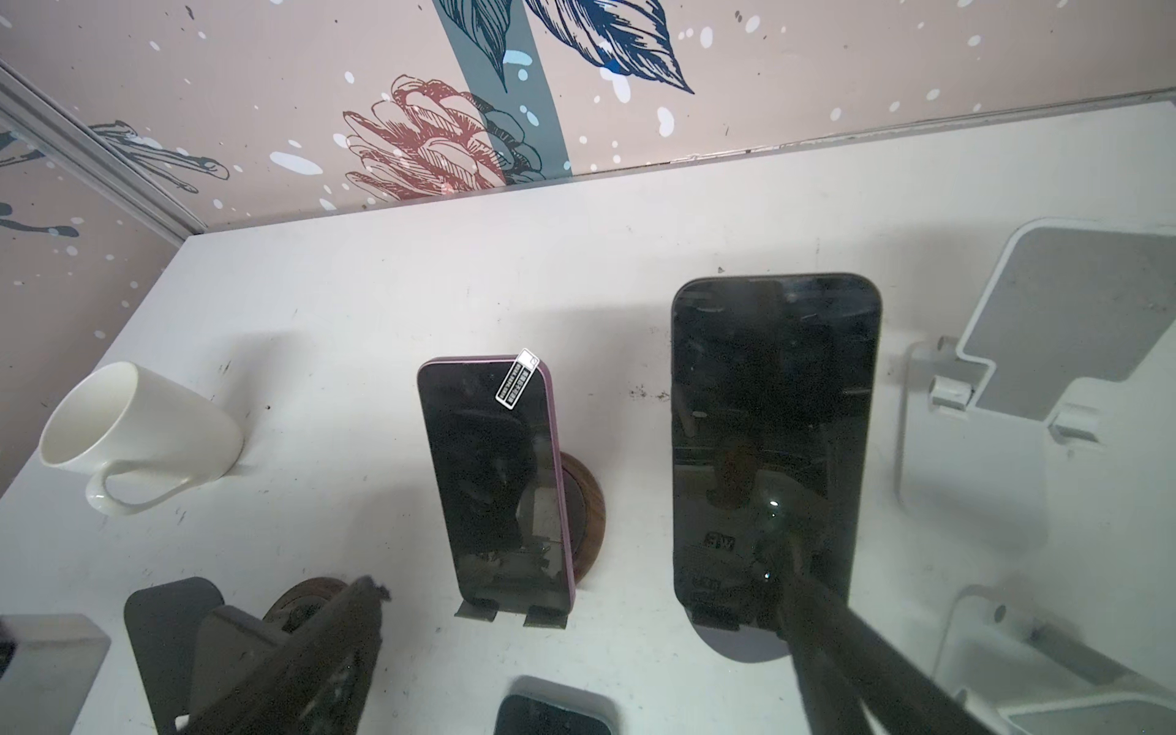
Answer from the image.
Q: The black phone near [773, 340] is fixed in place; which horizontal direction should the white mug be shifted to reach it?
A: right
Q: Which side of the image would the purple-rimmed phone near [492, 445] move toward on its way to the black phone near [773, 340], the left or the right?
A: right
Q: To reach the white mug, which is stationary, would the black phone near [773, 340] move closer to the camera or farther from the camera?
A: farther
